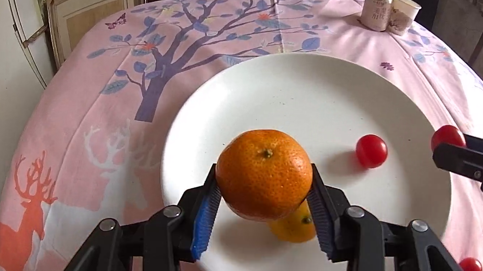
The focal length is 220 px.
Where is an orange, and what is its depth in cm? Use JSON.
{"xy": [263, 171], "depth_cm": 8.9}
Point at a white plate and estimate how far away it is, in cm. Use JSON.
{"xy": [325, 101], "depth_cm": 24.3}
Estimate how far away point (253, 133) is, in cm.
10.5
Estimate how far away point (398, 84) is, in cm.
29.0
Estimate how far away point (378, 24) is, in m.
0.413
